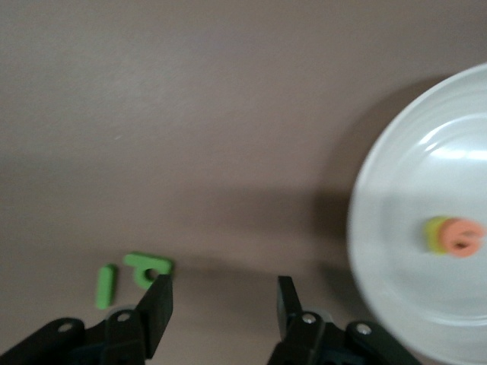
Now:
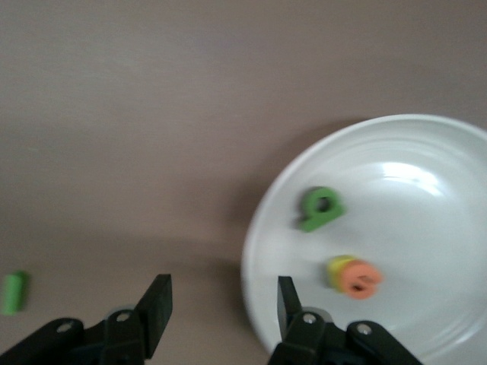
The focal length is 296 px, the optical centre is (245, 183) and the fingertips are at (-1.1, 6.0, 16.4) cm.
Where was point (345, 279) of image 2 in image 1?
[445, 239]
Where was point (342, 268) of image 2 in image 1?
[439, 229]
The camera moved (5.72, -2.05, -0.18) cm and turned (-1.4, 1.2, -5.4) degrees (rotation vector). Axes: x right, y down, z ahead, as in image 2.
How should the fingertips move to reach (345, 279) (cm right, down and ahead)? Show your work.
Match in image 1: (445, 239)
Lens distortion: small
Corrected for the turn = (445, 239) rotated by (1.4, -1.2, 5.4) degrees = (429, 249)
Parallax in x = 429 - 345 = 84 px
Pixels from centre = 429 - 245 = 184 px
Depth = (focal length * move right - pixels from centre * move ahead) / parallax = (296 * 5.72 - 184 * (-0.18)) / 84 = (1693.12 - (-33.12)) / 84 = 1726.24 / 84 = 20.6 cm
Right of the camera = (x - centre x) * depth / focal length = (345 - 245) * 20.6 / 296 = 7.0 cm
Down from the camera = (y - centre y) * depth / focal length = (279 - 183) * 20.6 / 296 = 6.7 cm
From the fingertips = (right, down, depth) - fingertips = (7.0, 6.7, 20.6) - (-1.1, 6.0, 16.4) = (8.1, 0.7, 4.2) cm
Between the fingers? no
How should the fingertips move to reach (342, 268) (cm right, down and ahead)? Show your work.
Match in image 1: (439, 229)
Lens distortion: small
Corrected for the turn = (439, 229) rotated by (1.4, -1.2, 5.4) degrees = (425, 238)
Parallax in x = 425 - 342 = 83 px
Pixels from centre = 425 - 245 = 180 px
Depth = (focal length * move right - pixels from centre * move ahead) / parallax = (296 * 5.72 - 180 * (-0.18)) / 83 = (1693.12 - (-32.4)) / 83 = 1725.52 / 83 = 20.8 cm
Right of the camera = (x - centre x) * depth / focal length = (342 - 245) * 20.8 / 296 = 6.8 cm
Down from the camera = (y - centre y) * depth / focal length = (268 - 183) * 20.8 / 296 = 6.0 cm
From the fingertips = (right, down, depth) - fingertips = (6.8, 6.0, 20.8) - (-1.1, 6.0, 16.4) = (7.9, 0.0, 4.4) cm
Between the fingers? no
